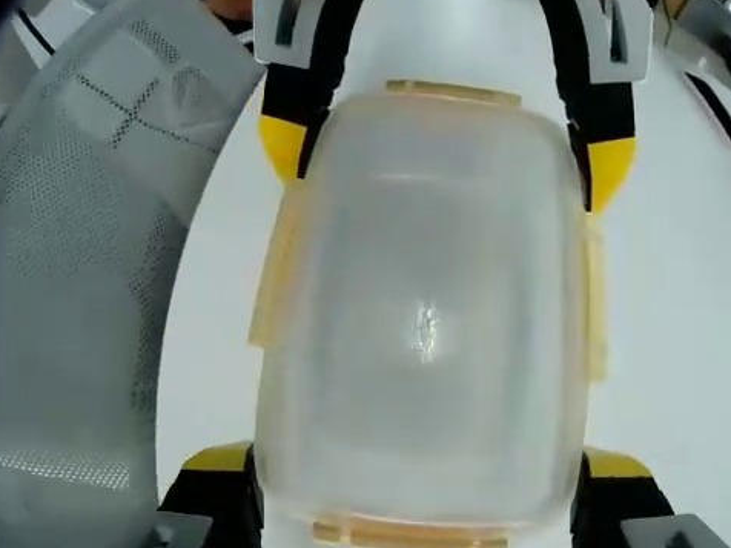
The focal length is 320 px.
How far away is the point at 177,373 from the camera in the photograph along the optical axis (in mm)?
174

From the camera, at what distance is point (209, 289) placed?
7.41 inches

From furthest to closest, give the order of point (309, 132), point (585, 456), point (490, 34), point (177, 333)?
point (490, 34) → point (177, 333) → point (309, 132) → point (585, 456)

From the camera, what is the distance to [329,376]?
0.356 feet

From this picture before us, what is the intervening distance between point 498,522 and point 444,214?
0.117 metres

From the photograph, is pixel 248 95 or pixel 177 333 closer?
pixel 177 333

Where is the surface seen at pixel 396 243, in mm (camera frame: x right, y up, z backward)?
(12, 12, -122)

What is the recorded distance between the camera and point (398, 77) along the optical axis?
22.8 cm

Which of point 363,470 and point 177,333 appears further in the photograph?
point 177,333

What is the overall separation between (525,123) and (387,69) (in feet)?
0.532

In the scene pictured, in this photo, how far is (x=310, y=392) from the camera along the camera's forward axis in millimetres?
107

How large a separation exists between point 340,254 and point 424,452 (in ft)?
0.254

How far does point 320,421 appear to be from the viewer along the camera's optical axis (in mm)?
102

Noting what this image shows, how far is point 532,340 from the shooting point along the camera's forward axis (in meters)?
0.103

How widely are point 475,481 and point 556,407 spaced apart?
0.039 m

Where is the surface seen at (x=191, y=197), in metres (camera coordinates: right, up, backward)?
(-0.143, 0.065, -0.233)

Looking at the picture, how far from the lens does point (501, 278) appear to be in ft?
0.367

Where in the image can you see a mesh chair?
[62, 287]
